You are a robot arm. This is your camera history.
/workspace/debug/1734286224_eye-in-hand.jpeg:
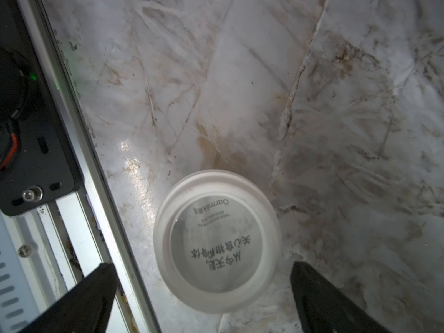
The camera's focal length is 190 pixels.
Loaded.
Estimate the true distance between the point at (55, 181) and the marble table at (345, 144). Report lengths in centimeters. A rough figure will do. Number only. 27
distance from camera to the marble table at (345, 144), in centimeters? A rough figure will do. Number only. 19
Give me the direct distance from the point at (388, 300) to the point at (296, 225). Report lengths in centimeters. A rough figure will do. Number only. 11
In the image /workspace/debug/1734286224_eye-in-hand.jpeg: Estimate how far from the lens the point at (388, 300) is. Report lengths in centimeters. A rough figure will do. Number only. 20
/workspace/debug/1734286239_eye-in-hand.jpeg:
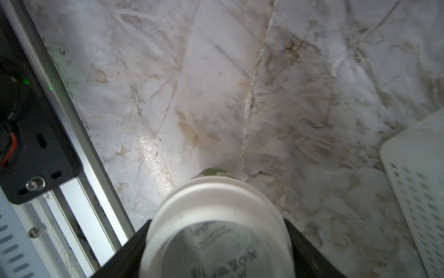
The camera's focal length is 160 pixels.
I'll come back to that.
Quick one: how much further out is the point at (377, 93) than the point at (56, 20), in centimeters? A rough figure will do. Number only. 3
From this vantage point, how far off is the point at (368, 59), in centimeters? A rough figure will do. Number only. 19
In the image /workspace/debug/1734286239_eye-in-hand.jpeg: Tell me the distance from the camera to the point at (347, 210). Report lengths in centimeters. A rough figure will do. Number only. 19
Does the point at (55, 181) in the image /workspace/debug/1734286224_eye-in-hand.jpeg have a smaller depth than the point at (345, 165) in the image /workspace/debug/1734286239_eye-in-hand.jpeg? Yes.
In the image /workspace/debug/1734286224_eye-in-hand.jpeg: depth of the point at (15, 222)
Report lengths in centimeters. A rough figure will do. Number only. 15
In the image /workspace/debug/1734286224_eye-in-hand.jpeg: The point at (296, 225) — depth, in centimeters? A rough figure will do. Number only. 18
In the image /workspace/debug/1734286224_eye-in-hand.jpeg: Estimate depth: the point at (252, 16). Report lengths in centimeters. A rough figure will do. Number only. 18
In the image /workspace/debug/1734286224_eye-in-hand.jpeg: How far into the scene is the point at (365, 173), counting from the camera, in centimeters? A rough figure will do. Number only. 19
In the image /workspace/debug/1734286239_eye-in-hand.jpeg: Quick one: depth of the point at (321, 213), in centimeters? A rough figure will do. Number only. 19
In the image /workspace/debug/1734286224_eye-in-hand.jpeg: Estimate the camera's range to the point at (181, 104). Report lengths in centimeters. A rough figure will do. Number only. 17
